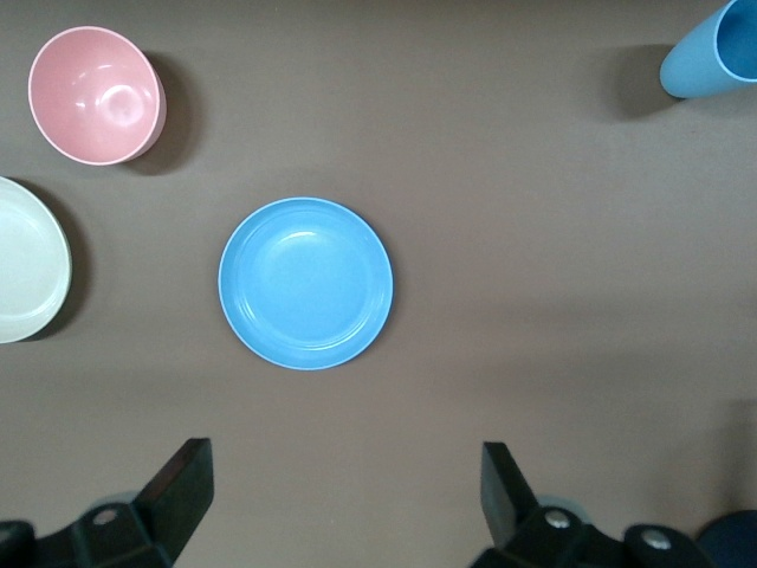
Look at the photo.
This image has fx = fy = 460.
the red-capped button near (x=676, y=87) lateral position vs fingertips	Not found.
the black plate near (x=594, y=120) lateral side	No black plate in this image.
